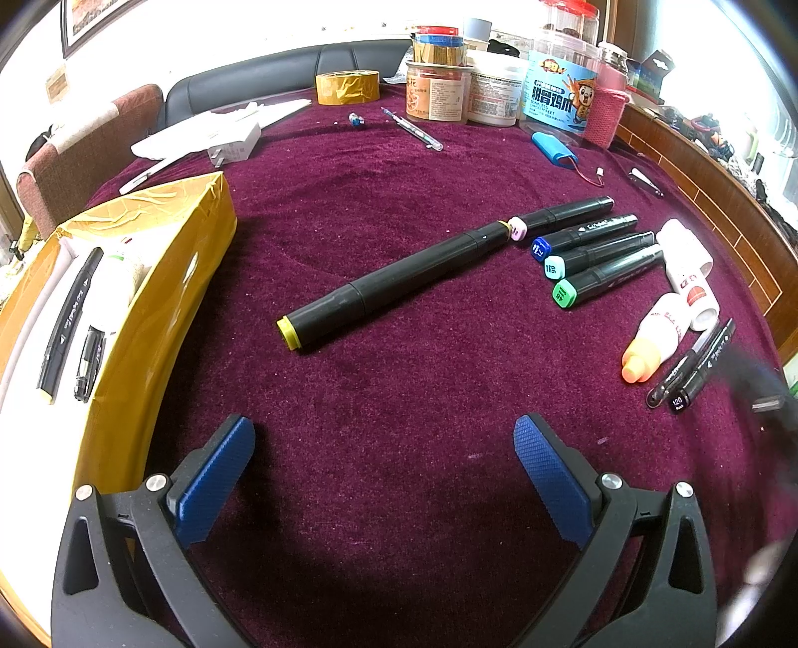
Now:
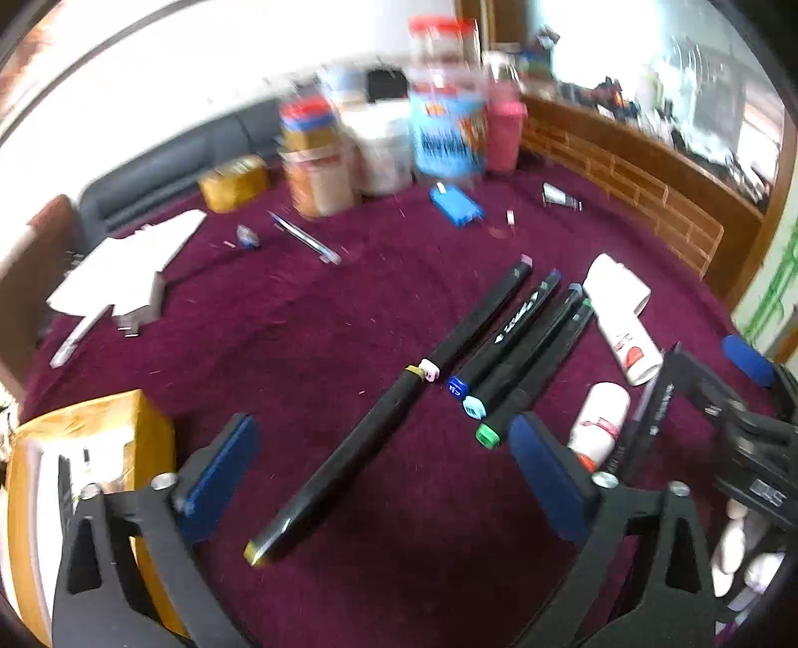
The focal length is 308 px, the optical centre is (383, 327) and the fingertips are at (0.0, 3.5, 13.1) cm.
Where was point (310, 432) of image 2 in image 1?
[388, 246]
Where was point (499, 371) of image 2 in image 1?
[581, 251]
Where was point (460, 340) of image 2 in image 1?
[548, 217]
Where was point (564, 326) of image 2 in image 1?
[638, 250]
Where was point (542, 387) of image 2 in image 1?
[614, 283]
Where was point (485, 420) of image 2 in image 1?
[564, 279]
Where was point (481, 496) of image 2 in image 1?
[550, 345]
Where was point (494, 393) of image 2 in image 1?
[574, 264]
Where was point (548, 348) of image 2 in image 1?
[623, 256]
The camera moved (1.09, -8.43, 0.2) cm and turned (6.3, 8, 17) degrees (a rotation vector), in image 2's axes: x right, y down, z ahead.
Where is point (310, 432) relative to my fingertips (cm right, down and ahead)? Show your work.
Match in image 1: (388, 246)
Lens distortion: small
Without the rotation = (388, 246) rotated by (-6.3, -8, -17) degrees = (327, 288)
Parallax in y = 288 - 432 = -144 px
Pixels from centre = 288 - 327 = -39 px
Depth = (focal length × move down - pixels from centre × move ahead) / parallax = (308 × (-8.43) - (-39) × 0.2) / (-144) = (-2596.44 - (-7.8)) / (-144) = -2588.64 / (-144) = 18.0 cm
Right of the camera ≈ -4.5 cm
Down from the camera ≈ 6.5 cm
Offset = (right, down, depth) - fingertips = (-4.5, 6.5, 18.0) - (0.0, 3.5, 13.1) = (-4.5, 3.0, 4.9) cm
Between the fingers? no
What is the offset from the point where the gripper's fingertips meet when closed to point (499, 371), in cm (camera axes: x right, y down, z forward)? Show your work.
Match in image 1: (581, 251)
Lens distortion: too large to triangulate
Estimated depth ≈ 17.2 cm
Right of the camera ≈ 6.9 cm
Down from the camera ≈ 2.6 cm
Offset = (right, down, depth) - fingertips = (6.9, 2.6, 17.2) - (0.0, 3.5, 13.1) = (6.9, -0.9, 4.1) cm
Between the fingers? no
